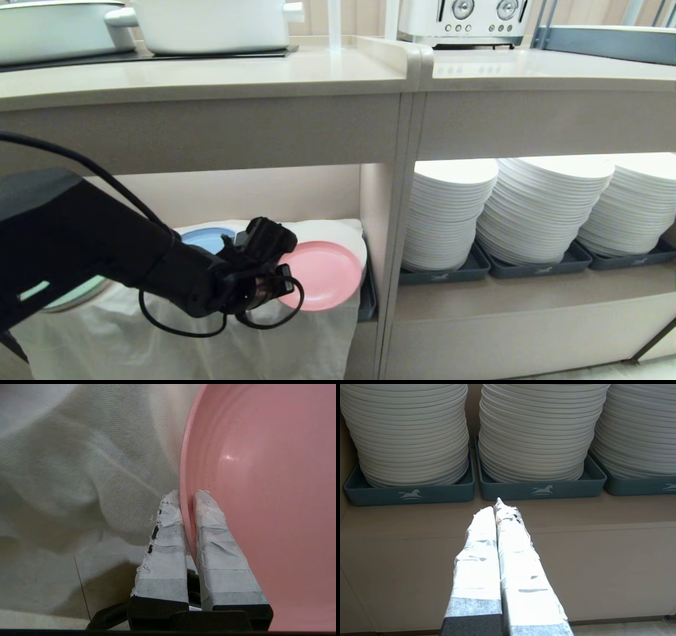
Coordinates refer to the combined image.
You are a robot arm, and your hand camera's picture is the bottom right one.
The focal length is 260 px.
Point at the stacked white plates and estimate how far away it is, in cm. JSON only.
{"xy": [412, 433], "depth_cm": 44.1}
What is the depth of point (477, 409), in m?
0.597
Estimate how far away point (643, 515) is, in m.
0.489
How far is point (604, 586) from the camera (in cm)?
59.3
